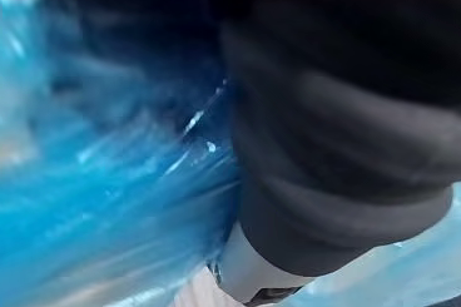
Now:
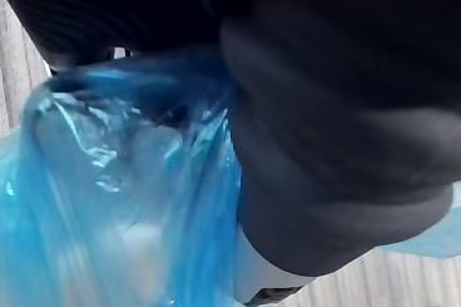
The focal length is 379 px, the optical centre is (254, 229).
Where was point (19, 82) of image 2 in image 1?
hidden
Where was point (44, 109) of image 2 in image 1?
moved
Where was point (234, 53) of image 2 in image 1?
on the gripper
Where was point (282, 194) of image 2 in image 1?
on the gripper
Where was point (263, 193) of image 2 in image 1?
on the gripper
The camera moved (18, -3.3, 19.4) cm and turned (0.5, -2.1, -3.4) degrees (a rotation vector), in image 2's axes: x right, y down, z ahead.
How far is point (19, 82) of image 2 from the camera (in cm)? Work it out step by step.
Match in image 1: hidden, so can't triangulate
Depth by eye ≈ 57.3 cm
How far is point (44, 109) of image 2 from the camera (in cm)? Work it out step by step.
Match in image 1: it moved, so can't triangulate
Depth by eye ≈ 10.1 cm
